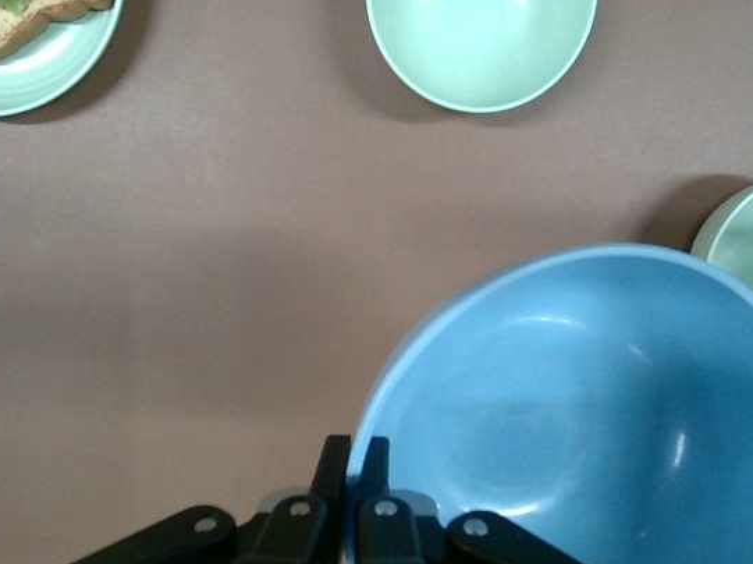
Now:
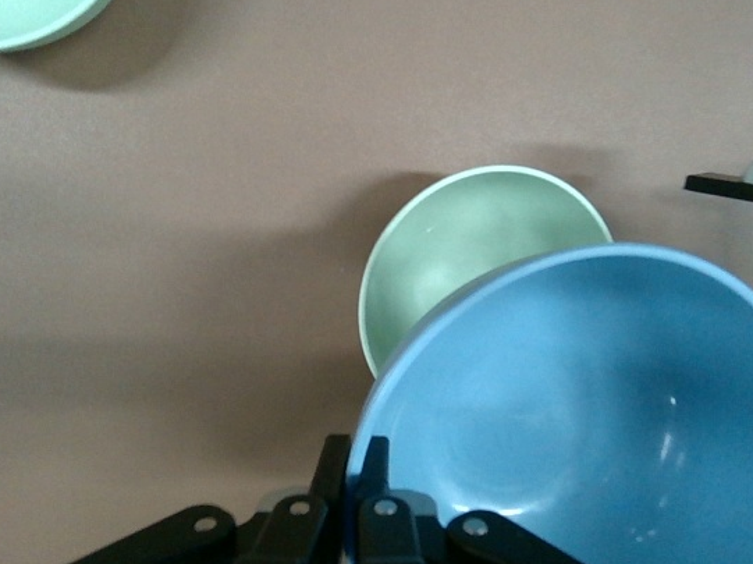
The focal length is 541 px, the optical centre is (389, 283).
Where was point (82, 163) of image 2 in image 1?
[493, 175]
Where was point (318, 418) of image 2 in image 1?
hidden
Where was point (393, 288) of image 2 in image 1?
hidden
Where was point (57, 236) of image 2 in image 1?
[473, 225]
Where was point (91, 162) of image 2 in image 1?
[498, 174]
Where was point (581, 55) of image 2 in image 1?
out of view
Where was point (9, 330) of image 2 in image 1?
[437, 289]
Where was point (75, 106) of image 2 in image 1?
[493, 137]
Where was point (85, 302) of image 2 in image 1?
[486, 270]
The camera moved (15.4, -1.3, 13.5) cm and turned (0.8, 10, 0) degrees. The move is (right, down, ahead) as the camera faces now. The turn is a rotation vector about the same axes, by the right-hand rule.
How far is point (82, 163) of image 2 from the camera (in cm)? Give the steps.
In image 1: (493, 175)
Lens distortion: small
Without the rotation = (493, 175) rotated by (-0.8, -10, 0) degrees = (397, 185)
Parallax in x = 397 - 82 = 315 px
Pixels from centre = 397 - 389 = 8 px
Depth = (focal length × move right - pixels from centre × move ahead) / parallax = (541 × 15.4 - 8 × 13.5) / 315 = (8331.4 - 108) / 315 = 8223.4 / 315 = 26.1 cm
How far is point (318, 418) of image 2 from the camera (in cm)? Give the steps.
In image 1: hidden, so can't triangulate
Estimated depth ≈ 30.7 cm
